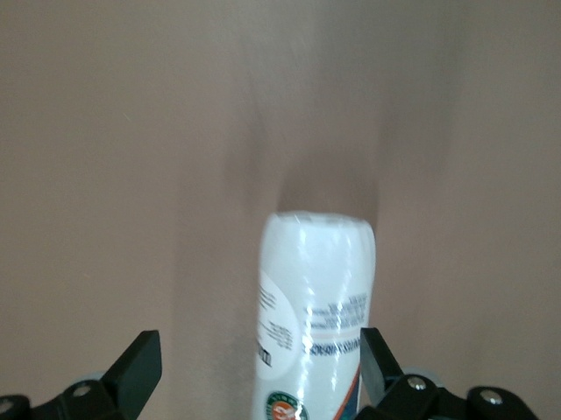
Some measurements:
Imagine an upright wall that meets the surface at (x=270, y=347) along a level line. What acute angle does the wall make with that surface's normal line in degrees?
Roughly 42 degrees.
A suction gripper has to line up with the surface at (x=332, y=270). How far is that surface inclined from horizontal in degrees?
Roughly 12 degrees.
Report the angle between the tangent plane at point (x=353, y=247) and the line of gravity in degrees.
Roughly 58 degrees.
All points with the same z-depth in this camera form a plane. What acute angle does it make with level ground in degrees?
Roughly 7 degrees.
